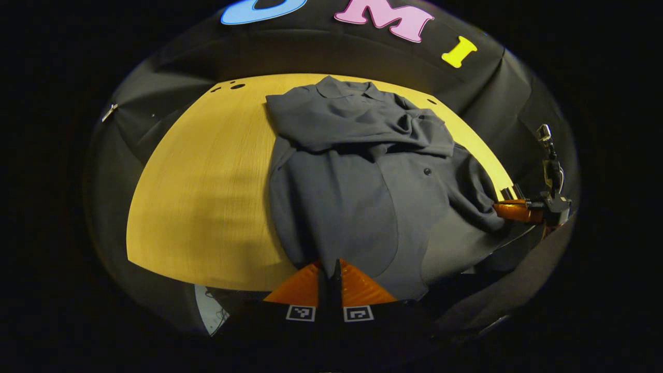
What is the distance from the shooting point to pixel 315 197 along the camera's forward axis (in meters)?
0.175

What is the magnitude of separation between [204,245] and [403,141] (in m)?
0.331

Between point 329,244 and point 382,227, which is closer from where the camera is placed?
point 329,244

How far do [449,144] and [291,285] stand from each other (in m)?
0.381

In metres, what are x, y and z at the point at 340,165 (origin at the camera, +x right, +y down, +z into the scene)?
(0.013, -0.036, 0.212)

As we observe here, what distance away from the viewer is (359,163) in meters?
0.225

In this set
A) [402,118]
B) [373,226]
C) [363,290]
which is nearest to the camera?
[363,290]

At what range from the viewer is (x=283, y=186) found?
7.46 inches

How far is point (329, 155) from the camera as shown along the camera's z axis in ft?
0.716

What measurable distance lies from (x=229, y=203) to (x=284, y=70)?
0.627 metres

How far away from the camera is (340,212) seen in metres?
0.173

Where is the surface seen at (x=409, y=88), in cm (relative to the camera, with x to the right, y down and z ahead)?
(38.9, -56.5, 60.2)

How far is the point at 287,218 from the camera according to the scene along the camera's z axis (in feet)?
0.551

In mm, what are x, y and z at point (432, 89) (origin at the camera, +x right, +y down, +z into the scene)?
(526, -590, 586)

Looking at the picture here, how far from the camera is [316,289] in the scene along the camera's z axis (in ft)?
0.291

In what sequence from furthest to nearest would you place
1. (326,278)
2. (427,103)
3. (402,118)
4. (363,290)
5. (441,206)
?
1. (427,103)
2. (402,118)
3. (441,206)
4. (326,278)
5. (363,290)

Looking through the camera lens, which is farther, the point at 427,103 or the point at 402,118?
the point at 427,103

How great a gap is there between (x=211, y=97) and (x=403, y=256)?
0.698 meters

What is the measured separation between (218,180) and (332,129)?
0.625ft

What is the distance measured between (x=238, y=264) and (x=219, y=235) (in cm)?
4.5

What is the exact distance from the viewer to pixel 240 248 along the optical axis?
152mm

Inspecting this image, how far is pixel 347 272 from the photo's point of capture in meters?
0.111

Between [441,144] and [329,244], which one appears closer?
[329,244]
